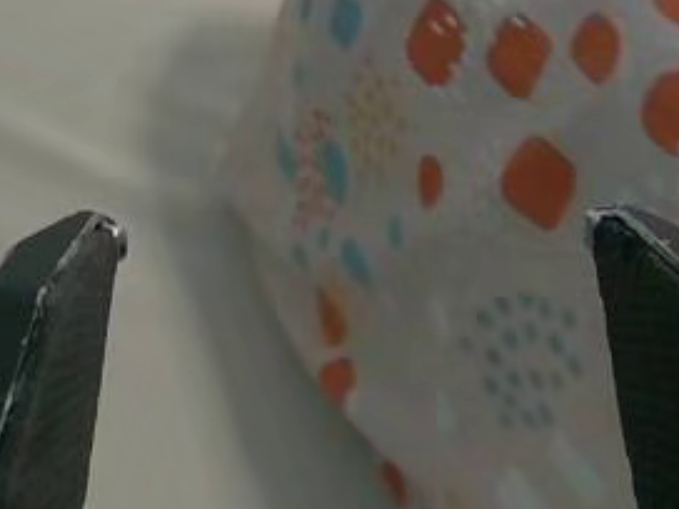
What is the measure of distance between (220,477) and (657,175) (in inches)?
12.46

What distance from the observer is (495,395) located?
1.275 ft

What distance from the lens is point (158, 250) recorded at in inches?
25.41

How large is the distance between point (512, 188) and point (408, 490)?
8.52 inches

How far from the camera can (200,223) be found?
2.143 feet

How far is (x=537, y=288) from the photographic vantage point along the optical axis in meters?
0.36

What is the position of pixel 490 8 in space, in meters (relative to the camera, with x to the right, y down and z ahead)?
(0.053, -0.087, 0.357)

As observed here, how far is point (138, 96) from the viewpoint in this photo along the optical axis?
29.54 inches

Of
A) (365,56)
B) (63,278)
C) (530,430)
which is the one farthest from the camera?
(365,56)

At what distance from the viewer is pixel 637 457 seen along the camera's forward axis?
0.10 meters

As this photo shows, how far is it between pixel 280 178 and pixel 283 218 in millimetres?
22

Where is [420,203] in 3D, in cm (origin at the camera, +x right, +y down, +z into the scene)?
(3.1, -2.1, 41.0)

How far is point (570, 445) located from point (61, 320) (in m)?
0.29

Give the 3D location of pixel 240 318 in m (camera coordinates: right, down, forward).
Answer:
(-0.059, 0.037, 0.597)

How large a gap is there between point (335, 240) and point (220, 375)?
0.14 m

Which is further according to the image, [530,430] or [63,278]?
[530,430]

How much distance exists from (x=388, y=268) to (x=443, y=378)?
2.10 inches

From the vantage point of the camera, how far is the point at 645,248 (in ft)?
0.34

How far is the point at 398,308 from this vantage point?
0.44 metres

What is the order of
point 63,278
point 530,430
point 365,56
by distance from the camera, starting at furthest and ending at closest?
point 365,56, point 530,430, point 63,278

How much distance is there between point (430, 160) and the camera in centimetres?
39.9
